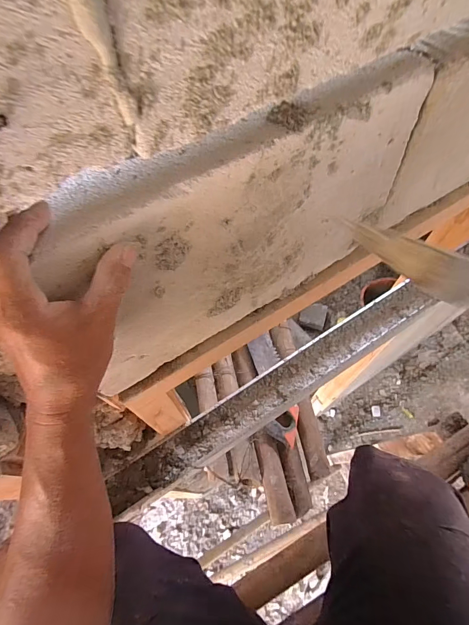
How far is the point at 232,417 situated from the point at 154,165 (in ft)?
1.501

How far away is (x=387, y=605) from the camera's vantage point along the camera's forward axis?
0.999ft

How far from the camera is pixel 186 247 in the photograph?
25.6 cm

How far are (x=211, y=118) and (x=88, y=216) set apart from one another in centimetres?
9.4

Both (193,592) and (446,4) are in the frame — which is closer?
(446,4)

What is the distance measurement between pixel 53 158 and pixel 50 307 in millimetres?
84

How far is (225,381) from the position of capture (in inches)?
32.88

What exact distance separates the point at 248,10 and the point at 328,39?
6.1 centimetres

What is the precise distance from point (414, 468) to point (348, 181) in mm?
306

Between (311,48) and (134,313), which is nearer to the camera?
(311,48)

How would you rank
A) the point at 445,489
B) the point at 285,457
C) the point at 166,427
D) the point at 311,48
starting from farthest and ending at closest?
the point at 285,457 → the point at 166,427 → the point at 445,489 → the point at 311,48

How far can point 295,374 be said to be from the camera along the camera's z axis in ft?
2.045

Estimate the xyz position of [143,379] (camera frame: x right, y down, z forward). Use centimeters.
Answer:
(-10.0, 7.3, 35.7)

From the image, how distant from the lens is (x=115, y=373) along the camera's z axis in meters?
0.322

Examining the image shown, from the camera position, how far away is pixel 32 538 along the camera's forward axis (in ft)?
0.727

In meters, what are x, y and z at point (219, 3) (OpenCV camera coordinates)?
(-0.007, -0.133, 0.150)

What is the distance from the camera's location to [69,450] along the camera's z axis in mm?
223

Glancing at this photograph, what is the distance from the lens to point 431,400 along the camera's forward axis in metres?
2.387

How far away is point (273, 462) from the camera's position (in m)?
0.748

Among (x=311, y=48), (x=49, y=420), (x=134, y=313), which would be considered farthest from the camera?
(x=134, y=313)

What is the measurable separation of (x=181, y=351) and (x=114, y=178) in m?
0.192

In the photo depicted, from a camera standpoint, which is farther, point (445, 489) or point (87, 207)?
point (445, 489)

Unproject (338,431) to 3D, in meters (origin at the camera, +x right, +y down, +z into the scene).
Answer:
(0.726, 0.841, 2.342)
